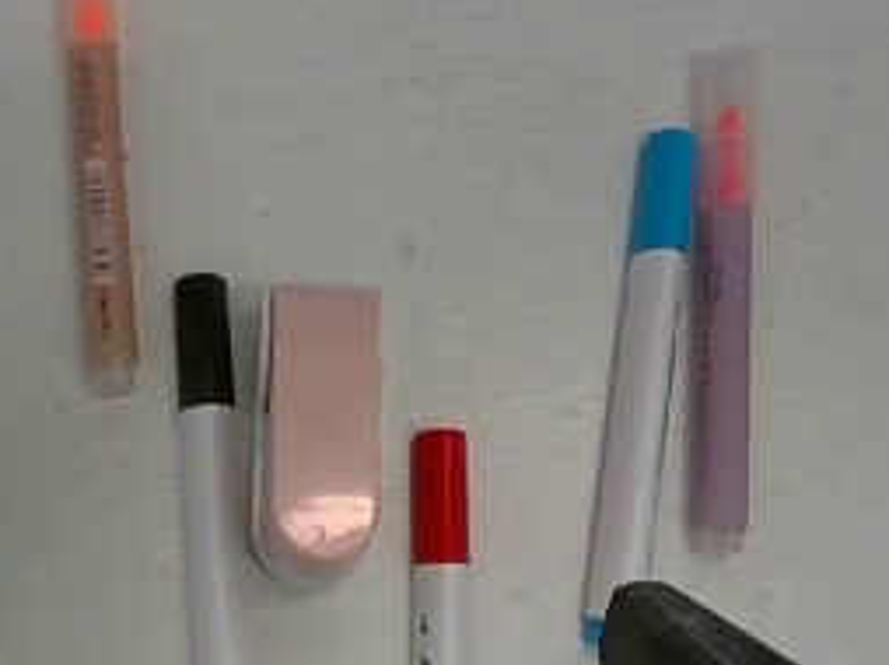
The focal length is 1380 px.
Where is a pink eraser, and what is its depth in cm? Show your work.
Position in the image: (316, 460)
Endpoints: (316, 288), (316, 582)
Size in pixels = 582 − 288 = 294 px
True size ≈ 6.2 cm
Depth = focal length × true size / size in pixels = 1380 × 6.2 / 294 = 29.1 cm
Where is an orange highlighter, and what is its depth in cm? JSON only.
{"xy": [92, 19], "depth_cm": 31.9}
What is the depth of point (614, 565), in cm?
30.9
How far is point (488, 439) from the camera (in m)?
0.318
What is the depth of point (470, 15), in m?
0.332
